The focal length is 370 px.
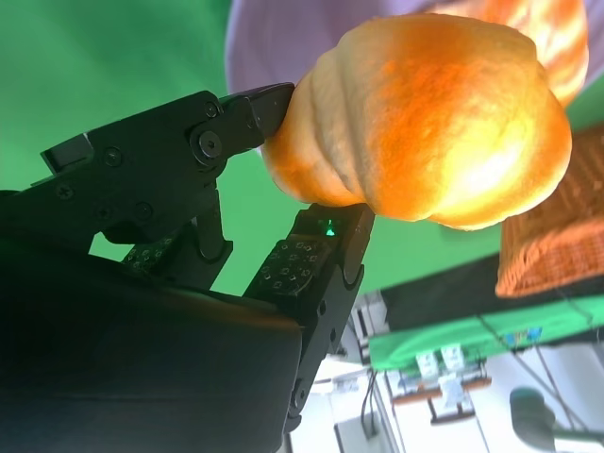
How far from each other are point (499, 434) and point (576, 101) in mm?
1666

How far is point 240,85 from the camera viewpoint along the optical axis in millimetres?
164

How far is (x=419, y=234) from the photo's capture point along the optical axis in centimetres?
39.5

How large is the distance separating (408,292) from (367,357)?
181 millimetres

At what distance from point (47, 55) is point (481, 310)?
0.83 metres

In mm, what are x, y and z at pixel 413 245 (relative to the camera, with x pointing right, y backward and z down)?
(122, -419, 23)

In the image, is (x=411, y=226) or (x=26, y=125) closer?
(x=26, y=125)

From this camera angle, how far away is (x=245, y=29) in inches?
5.63

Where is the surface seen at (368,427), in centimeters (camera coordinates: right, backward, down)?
(21.6, -127.9, 71.2)

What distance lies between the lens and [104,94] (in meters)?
0.17

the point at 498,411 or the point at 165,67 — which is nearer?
the point at 165,67

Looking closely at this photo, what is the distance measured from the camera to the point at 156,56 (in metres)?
0.16

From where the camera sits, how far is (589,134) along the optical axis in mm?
272

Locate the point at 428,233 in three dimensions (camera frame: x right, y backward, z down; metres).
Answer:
(0.132, -0.398, 0.009)

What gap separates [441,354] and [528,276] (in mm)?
569

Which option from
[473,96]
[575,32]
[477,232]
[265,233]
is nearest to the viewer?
[473,96]

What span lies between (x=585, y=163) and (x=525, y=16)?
16.2 cm

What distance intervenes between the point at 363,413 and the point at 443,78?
141.9 cm

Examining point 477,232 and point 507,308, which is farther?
point 507,308

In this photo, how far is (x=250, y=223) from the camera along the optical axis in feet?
0.97

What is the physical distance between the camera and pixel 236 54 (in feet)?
0.50

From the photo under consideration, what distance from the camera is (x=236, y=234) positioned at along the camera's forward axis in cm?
30.7

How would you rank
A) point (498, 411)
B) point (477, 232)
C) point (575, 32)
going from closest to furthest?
point (575, 32) → point (477, 232) → point (498, 411)
